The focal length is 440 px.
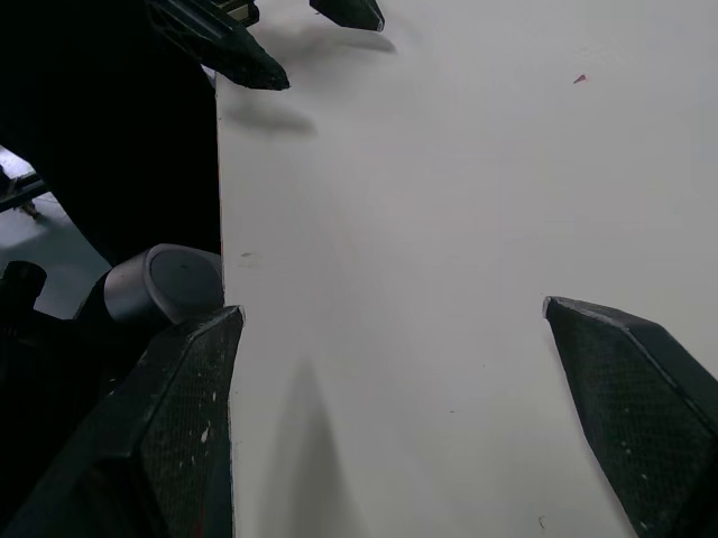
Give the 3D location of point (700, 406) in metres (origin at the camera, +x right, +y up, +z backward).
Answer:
(0.047, -0.018, -0.059)

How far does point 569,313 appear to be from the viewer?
0.304ft

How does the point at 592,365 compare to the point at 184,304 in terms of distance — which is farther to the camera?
the point at 184,304

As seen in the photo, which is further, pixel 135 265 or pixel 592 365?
pixel 135 265

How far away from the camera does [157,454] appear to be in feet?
0.198

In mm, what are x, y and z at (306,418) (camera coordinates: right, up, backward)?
(-14, -45, -133)

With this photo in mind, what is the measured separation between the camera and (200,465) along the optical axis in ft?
0.239

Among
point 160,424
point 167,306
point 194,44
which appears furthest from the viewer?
point 167,306

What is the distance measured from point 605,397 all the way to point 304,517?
0.270 ft

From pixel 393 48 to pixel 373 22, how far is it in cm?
1.9

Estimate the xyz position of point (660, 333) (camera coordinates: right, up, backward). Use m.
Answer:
(0.050, -0.010, -0.072)

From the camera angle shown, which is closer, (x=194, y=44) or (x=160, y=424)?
(x=160, y=424)

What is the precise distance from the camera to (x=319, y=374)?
0.461 ft

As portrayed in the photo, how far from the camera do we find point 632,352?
0.071 m

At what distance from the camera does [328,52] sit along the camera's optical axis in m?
0.283

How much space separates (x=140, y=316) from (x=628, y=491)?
37.1 centimetres

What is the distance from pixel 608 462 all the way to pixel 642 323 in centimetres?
2.6

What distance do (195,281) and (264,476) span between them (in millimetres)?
287

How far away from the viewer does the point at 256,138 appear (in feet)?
0.815

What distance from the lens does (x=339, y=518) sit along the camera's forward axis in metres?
0.115

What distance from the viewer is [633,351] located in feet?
0.231

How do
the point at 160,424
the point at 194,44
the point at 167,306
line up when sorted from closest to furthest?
1. the point at 160,424
2. the point at 194,44
3. the point at 167,306

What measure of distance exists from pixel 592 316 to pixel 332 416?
79 mm
